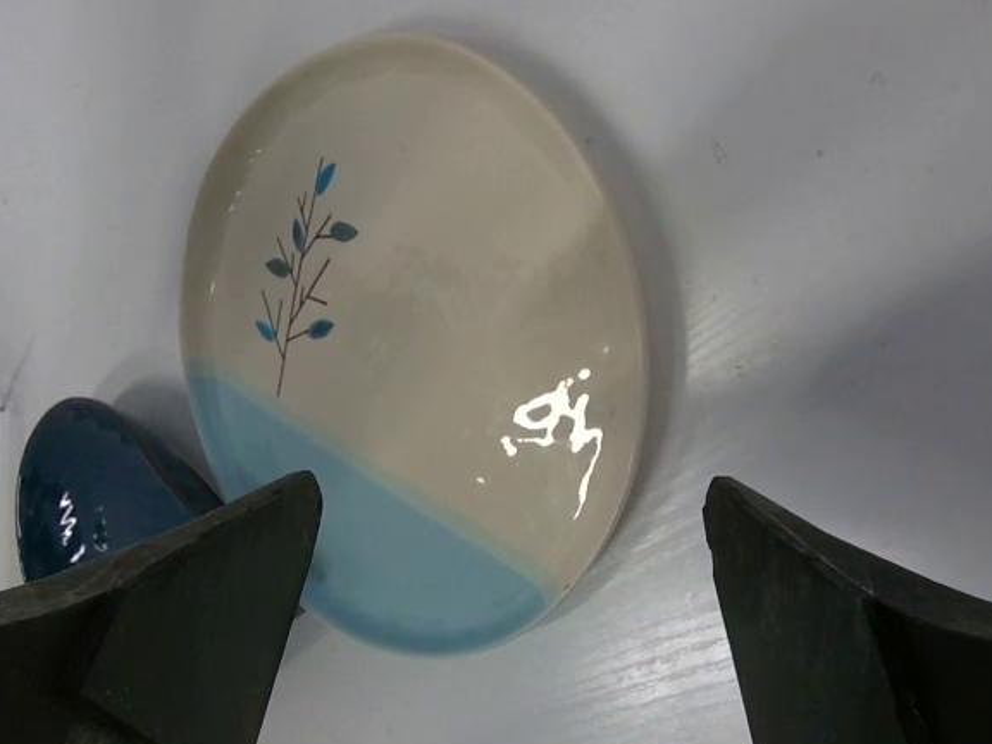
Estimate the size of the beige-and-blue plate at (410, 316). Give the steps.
Physical span ≈ 20.5 cm
Edges: (364, 42), (465, 650)
Span in pixels = √((465 - 364)² + (650 - 42)²) = 616 px
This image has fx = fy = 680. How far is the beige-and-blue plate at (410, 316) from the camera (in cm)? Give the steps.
Depth = focal length × physical span / span in pixels = 680 × 20.5 / 616 = 22.6 cm
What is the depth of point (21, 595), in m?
0.082
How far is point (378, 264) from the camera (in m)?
0.233
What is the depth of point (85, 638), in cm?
7.4
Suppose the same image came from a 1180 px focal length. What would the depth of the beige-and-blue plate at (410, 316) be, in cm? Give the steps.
Depth = focal length × physical span / span in pixels = 1180 × 20.5 / 616 = 39.3 cm
